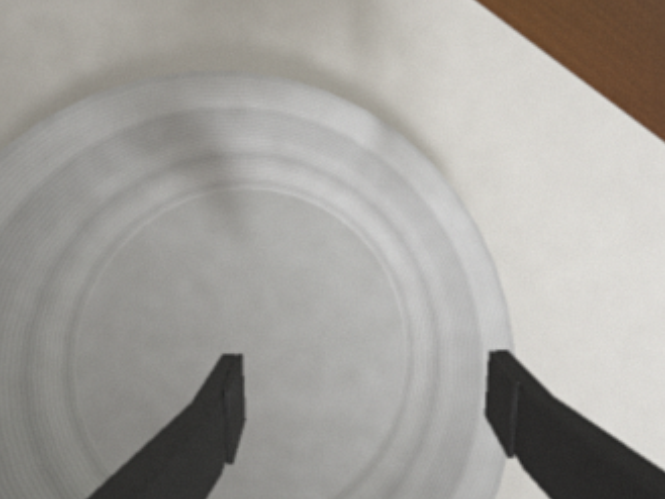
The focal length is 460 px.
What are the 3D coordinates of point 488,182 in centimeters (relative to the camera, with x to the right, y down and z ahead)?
(8.7, -3.8, 25.8)

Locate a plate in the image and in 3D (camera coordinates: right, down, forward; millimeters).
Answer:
[138,312], at (-73, 23, 178)

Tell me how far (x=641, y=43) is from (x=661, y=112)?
309 millimetres

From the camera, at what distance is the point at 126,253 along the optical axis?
181mm

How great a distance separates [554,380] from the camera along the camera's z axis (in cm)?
24.3

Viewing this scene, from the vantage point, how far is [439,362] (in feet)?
0.693

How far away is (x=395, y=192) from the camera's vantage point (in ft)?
0.720

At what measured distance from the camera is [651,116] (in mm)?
1721

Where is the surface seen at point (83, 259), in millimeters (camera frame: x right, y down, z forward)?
(-91, 3, 172)

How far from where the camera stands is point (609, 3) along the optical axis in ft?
5.912

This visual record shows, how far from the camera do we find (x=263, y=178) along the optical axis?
0.205m

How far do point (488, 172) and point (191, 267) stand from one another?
0.556 feet

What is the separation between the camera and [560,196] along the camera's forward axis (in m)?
0.276
